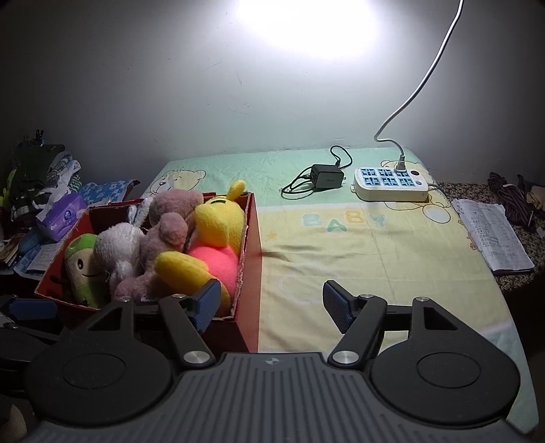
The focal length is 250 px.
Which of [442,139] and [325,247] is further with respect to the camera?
[442,139]

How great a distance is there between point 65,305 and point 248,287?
0.220 metres

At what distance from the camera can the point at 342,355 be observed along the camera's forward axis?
0.189 ft

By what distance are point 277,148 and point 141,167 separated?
0.470m

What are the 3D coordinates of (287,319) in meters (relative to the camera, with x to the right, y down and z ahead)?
(0.019, 0.133, 0.327)

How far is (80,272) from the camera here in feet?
0.856

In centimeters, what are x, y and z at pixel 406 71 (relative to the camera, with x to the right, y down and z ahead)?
(36.5, -41.2, 54.2)

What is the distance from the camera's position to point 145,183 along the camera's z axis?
0.816 m

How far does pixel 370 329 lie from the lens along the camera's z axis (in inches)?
2.75

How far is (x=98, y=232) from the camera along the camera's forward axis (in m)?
0.367

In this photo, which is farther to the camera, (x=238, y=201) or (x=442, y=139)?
(x=442, y=139)

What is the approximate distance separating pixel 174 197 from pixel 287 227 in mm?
247

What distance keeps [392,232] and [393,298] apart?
0.145 m

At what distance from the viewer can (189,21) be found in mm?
483

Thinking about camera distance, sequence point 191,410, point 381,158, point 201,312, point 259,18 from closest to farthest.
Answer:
point 191,410 → point 201,312 → point 259,18 → point 381,158

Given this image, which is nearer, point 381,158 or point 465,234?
point 465,234

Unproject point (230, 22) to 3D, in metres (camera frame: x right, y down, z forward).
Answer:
(-0.110, -0.503, 0.492)

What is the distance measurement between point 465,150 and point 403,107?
0.588 metres

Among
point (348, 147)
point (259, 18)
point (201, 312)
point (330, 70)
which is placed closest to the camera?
point (201, 312)

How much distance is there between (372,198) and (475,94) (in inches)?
22.05

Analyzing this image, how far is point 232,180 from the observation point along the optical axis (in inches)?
24.47

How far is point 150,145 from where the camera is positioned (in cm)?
72.5

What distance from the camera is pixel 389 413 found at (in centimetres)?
3.6
